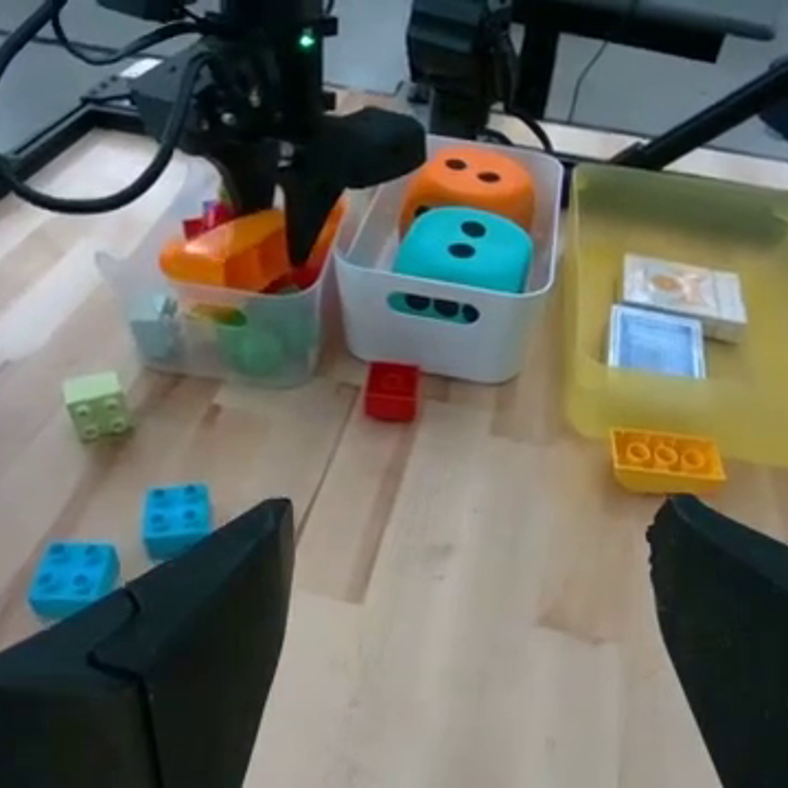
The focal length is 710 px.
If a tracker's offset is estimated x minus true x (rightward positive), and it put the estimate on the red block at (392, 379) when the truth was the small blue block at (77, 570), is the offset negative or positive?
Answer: positive
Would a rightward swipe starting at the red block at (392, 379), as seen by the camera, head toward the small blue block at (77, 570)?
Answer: no
